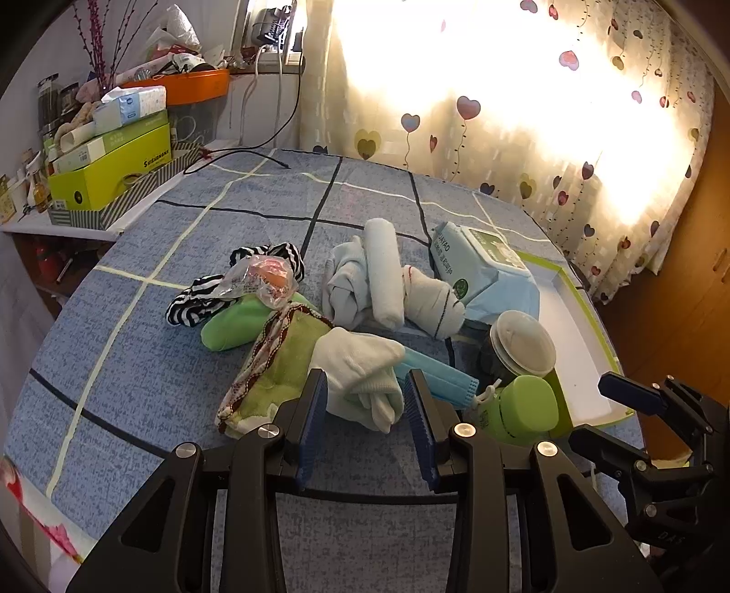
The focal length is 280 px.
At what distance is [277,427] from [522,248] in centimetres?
52.5

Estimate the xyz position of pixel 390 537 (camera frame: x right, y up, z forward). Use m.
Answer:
(0.019, -0.154, 0.139)

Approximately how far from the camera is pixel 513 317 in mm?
229

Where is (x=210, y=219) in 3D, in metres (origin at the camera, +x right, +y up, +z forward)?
(-0.207, 0.118, 0.328)

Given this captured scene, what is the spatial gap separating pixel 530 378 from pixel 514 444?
0.170 ft

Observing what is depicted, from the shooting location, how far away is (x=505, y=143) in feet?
1.86

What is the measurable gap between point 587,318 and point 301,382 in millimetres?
410

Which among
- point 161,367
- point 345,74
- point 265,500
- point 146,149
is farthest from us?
point 345,74

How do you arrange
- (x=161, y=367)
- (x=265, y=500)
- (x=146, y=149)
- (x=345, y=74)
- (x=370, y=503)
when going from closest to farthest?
(x=265, y=500) < (x=370, y=503) < (x=161, y=367) < (x=146, y=149) < (x=345, y=74)

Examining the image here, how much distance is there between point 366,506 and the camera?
0.15m

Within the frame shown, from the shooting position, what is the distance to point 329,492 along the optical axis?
156 millimetres

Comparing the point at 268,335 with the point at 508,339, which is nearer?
the point at 268,335

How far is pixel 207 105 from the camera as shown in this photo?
49.9 cm

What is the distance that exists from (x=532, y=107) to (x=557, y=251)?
405mm

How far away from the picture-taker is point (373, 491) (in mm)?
162

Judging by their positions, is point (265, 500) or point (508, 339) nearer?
point (265, 500)

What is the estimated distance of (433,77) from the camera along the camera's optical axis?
19.27 inches

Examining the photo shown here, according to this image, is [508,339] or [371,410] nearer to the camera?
[371,410]

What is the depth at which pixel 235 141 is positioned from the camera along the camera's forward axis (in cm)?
61.1

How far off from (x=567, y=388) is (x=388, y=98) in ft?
2.11

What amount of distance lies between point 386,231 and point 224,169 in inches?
15.13

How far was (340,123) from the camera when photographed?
554mm

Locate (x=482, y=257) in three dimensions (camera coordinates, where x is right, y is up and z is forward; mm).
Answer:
(123, 51, 268)
